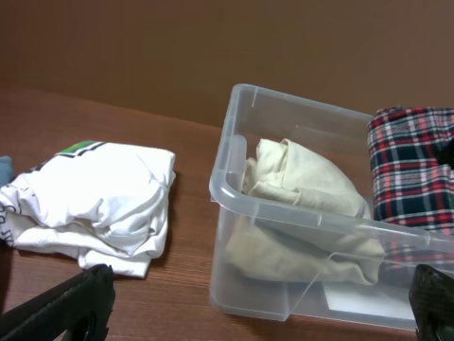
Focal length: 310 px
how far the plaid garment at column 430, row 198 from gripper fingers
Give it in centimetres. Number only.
29.6
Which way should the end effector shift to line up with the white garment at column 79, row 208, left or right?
left
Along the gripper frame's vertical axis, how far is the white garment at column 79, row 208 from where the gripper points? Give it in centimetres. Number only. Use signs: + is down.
8.0
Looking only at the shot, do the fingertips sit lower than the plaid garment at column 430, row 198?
yes
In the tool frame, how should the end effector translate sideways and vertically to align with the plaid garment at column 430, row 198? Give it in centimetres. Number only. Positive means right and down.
18.0, 9.9
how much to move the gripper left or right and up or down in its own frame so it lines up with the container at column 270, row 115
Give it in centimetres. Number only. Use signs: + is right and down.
0.8, 4.8
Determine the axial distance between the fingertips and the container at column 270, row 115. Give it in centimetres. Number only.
35.4
